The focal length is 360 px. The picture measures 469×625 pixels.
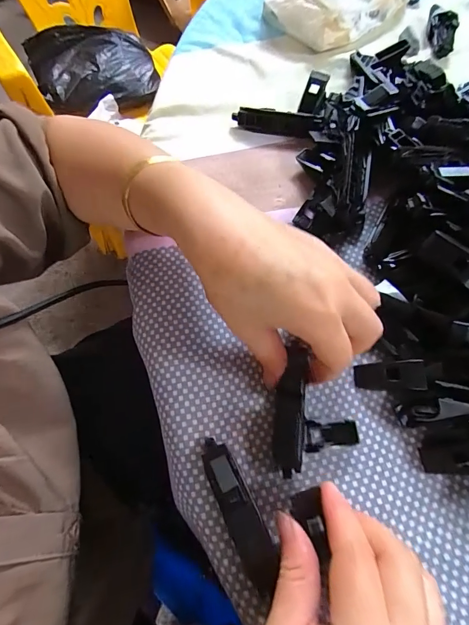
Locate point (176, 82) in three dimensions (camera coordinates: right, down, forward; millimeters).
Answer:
(-56, -223, 332)

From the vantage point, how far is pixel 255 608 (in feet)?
0.663

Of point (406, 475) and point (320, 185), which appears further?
point (320, 185)

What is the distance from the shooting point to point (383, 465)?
228 millimetres

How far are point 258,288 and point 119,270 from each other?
113.7 cm

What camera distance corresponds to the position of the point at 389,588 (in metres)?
0.167

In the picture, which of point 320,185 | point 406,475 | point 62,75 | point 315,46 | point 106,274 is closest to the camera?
point 406,475

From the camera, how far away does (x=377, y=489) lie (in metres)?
0.223

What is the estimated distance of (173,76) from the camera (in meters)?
0.336

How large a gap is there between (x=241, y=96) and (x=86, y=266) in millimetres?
1025

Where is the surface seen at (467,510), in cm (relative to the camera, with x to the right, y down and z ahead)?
(13.5, 11.4, 22.0)

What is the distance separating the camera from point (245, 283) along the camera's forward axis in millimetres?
181

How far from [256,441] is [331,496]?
5.3 centimetres

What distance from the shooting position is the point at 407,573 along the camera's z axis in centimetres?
17.1

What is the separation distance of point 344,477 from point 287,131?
277 mm

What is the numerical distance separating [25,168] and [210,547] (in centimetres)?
26.6

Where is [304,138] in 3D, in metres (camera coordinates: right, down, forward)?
(0.062, -0.153, 0.306)

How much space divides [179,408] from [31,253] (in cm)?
15.4

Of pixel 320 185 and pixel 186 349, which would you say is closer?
pixel 186 349

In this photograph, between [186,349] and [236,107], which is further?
[236,107]

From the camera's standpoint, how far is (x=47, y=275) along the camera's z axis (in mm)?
1157

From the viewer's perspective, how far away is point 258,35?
374mm

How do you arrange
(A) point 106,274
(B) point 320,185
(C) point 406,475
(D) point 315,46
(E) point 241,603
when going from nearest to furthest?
(E) point 241,603, (C) point 406,475, (B) point 320,185, (D) point 315,46, (A) point 106,274
